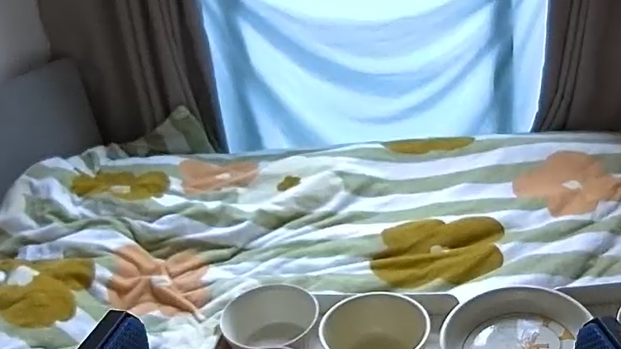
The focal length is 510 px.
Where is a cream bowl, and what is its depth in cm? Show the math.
Location: (374, 337)
Opposite edges: (321, 340), (426, 340)
Size in the image = 426 - 321 = 105 px
Actual size: about 12.0 cm
Distance from the camera = focal length * actual size / size in the image = 510 * 12.0 / 105 = 58.3 cm
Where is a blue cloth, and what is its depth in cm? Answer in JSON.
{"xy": [373, 48], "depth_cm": 157.6}
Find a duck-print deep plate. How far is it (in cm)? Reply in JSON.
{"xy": [517, 345], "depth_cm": 56.9}
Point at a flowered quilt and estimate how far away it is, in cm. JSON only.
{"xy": [364, 229], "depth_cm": 120.7}
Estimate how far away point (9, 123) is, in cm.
118.4
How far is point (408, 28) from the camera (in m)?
1.55
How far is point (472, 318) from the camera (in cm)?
60.3
